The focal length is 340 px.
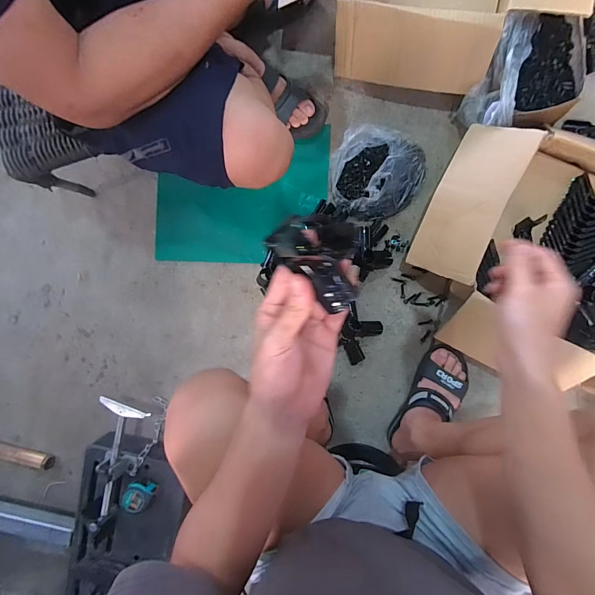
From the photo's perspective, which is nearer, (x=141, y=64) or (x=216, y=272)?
(x=141, y=64)

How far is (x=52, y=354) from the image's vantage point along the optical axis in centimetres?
86.7

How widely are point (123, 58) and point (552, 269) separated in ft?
1.67

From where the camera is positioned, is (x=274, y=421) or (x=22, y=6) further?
(x=22, y=6)

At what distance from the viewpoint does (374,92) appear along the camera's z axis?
751 mm

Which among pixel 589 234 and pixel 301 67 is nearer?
pixel 589 234

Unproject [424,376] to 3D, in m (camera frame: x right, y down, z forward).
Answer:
(0.269, 0.166, 0.712)

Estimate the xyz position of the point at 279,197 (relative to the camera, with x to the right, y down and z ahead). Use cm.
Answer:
(-4.0, -22.9, 79.6)

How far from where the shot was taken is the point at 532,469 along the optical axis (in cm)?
32.3

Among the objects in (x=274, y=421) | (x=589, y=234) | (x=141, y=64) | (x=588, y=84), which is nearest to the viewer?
(x=274, y=421)

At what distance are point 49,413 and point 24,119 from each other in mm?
651

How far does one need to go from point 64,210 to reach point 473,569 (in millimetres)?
1070

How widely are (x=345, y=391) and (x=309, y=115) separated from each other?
0.62m

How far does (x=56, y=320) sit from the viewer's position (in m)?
0.87

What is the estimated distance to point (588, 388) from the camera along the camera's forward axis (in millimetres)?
661

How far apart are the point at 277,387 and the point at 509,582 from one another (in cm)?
42.3

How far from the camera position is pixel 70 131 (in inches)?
21.16

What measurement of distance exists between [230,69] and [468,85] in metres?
0.48

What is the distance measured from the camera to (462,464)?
1.533 feet

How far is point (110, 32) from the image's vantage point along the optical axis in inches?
15.12

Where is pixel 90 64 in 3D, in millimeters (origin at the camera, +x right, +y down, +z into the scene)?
(-220, -248, 379)

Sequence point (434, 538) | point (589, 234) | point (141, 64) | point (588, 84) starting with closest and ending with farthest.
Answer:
point (141, 64) → point (434, 538) → point (589, 234) → point (588, 84)

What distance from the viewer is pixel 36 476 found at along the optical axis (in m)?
0.88
